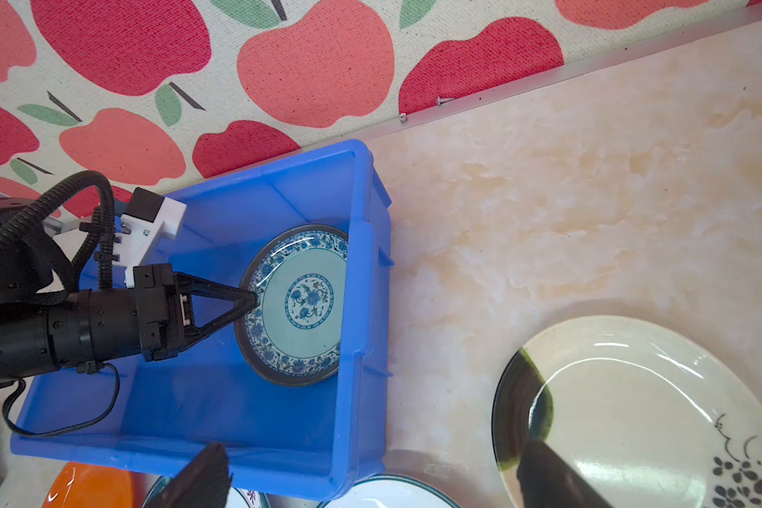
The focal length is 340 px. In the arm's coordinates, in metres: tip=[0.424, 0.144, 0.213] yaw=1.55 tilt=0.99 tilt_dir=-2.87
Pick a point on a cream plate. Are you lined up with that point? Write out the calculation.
Cream plate: at (647, 438)
Where the gripper would land if it went straight down: (474, 451)
Offset right in the picture ≈ 0.110 m
Offset up in the picture ≈ 0.007 m
Picture right, in the arm's axes = (cos(yaw), sin(yaw)) = (cos(1.55), sin(1.55)) = (0.021, 1.000)
Picture up, in the arm's axes = (-sin(yaw), cos(yaw)) = (-1.000, 0.021)
Move = offset right × picture right + offset up × picture up = 0.110 × (0.021, 1.000) + 0.007 × (-1.000, 0.021) = (-0.005, 0.110) m
Target = tip + move = (0.424, 0.144) + (-0.005, 0.110) = (0.419, 0.254) m
Distance to move = √((-0.005)² + 0.110²) = 0.110 m
Lined up (within 0.02 m)? 0.110 ≥ 0.02, so no
